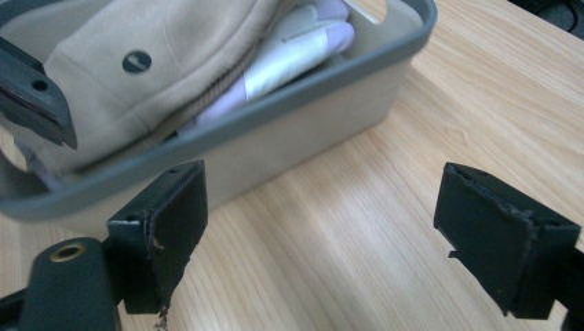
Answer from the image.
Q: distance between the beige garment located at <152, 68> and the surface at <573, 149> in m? 0.303 meters
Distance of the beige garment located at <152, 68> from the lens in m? 0.162 meters
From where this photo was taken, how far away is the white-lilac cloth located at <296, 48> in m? 0.196 meters
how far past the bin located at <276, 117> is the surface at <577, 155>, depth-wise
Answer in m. 0.068 meters
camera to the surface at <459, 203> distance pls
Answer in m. 0.083 meters
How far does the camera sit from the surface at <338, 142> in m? 0.234 meters
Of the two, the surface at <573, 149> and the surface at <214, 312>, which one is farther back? the surface at <573, 149>
